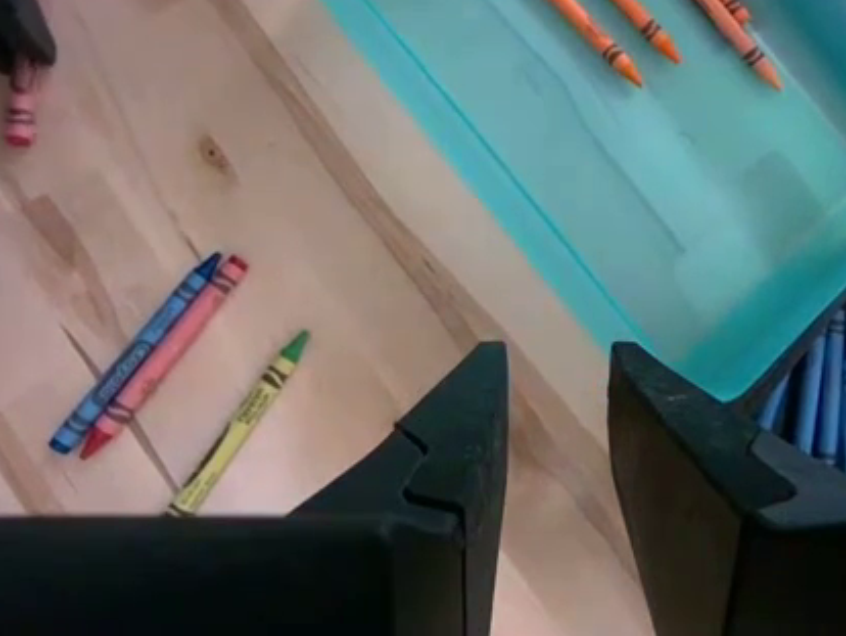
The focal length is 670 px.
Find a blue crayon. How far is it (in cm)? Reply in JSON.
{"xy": [68, 436], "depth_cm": 24.2}
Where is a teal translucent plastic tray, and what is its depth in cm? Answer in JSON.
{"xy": [699, 197], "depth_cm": 31.4}
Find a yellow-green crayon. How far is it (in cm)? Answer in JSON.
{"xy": [262, 393], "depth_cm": 25.9}
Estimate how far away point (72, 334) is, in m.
0.255
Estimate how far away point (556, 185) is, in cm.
30.2
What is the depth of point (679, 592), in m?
0.077
